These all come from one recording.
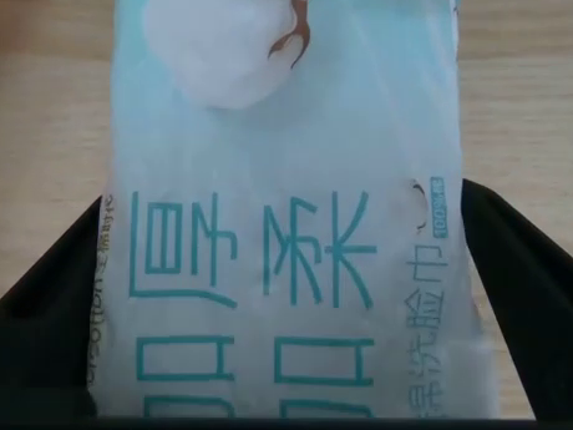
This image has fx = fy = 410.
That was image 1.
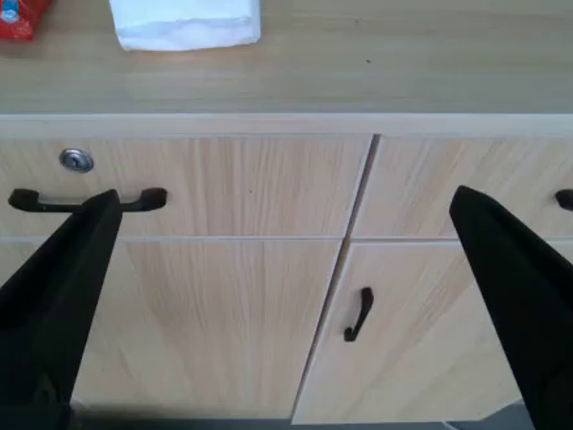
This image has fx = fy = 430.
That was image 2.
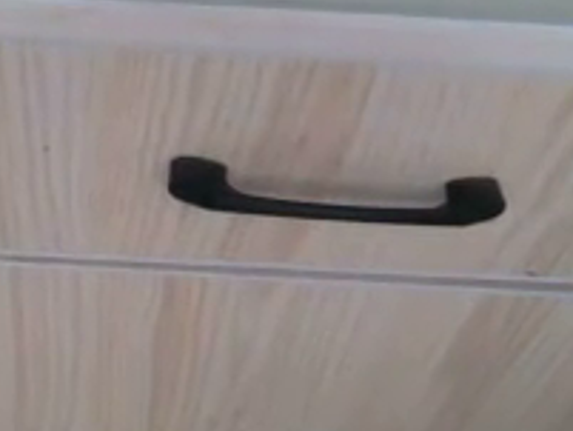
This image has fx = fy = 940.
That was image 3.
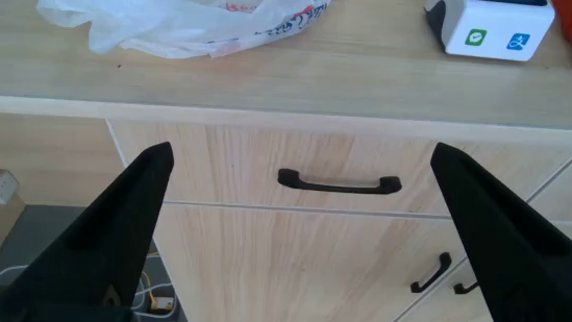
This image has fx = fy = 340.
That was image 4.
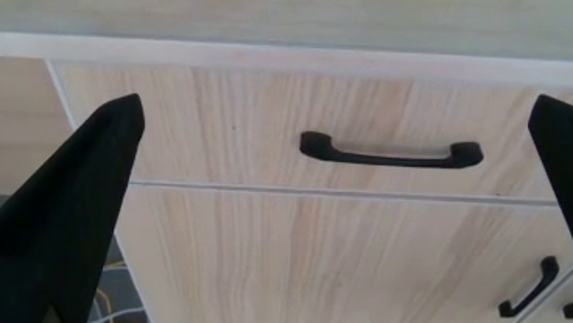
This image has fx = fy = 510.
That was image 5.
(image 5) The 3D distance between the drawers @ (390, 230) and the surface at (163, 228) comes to 200mm.
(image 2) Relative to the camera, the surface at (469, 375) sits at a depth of 876mm.
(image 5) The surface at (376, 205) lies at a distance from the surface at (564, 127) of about 314mm.
